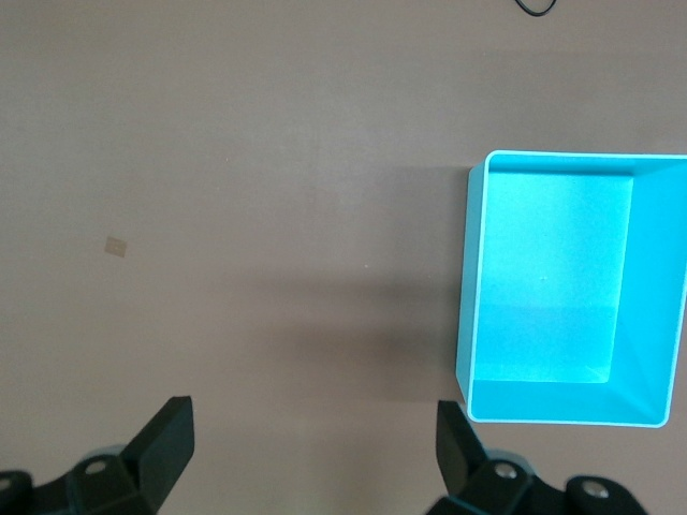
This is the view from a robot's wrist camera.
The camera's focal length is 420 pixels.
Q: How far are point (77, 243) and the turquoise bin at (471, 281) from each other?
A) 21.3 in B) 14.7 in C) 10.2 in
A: A
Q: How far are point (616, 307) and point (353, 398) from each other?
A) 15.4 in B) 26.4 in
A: A
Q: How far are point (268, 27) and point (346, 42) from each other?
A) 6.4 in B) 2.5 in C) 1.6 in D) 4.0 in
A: D
